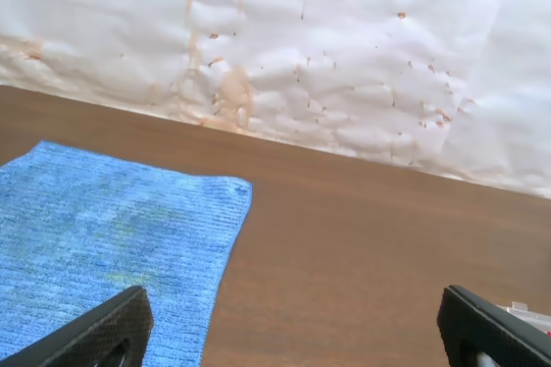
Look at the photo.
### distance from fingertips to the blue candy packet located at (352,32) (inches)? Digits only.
Can't see any blue candy packet.

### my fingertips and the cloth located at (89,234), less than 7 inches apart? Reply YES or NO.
NO.

